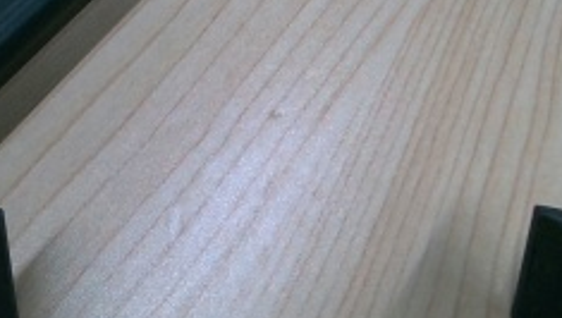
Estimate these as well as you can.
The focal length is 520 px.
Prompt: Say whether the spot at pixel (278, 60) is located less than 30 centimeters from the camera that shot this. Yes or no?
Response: yes

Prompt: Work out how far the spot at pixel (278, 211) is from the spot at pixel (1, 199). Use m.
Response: approx. 0.061 meters

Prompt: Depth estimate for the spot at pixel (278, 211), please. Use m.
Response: approx. 0.113 meters

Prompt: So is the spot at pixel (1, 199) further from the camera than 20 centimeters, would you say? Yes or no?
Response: no

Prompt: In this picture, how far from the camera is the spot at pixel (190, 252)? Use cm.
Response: approx. 10.6 centimeters

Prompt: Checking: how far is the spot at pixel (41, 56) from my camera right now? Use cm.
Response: approx. 12.8 centimeters

